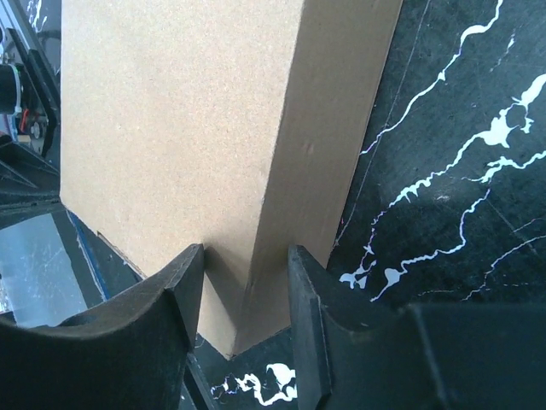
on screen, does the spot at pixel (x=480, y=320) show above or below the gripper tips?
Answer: The spot at pixel (x=480, y=320) appears below the gripper tips in the image.
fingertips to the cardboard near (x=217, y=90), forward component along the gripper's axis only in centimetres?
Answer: 3.6 centimetres.
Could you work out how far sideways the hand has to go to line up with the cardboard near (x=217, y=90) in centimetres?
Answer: Maybe 0.9 centimetres to the left.
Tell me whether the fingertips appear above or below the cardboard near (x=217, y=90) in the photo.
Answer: The fingertips appear below the cardboard near (x=217, y=90) in the photo.
